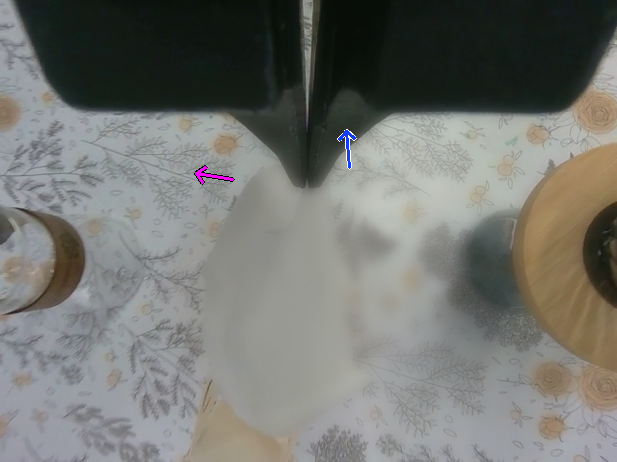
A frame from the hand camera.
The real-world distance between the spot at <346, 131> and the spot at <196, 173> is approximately 11 in.
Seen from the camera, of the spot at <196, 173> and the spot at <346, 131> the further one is the spot at <196, 173>.
